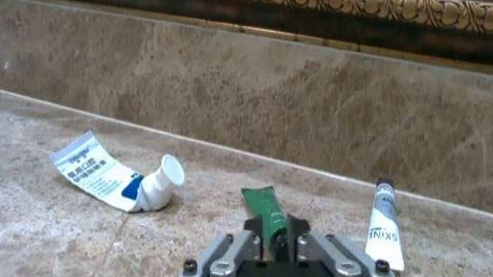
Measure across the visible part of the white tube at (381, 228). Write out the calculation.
True size ≈ 2.8 cm
Endpoints: (368, 230), (398, 226)
Apparent size = √((398 − 368)² + (230 − 226)²) = 30 px
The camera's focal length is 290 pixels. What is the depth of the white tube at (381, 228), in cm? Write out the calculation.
Distance = focal length × true size / apparent size = 290 × 2.8 / 30 = 27.1 cm
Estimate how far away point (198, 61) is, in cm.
39.2
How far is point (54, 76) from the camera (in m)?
0.463
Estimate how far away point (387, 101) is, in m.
0.343
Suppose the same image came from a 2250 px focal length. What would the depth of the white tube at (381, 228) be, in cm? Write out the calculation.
Distance = focal length × true size / apparent size = 2250 × 2.8 / 30 = 210.0 cm
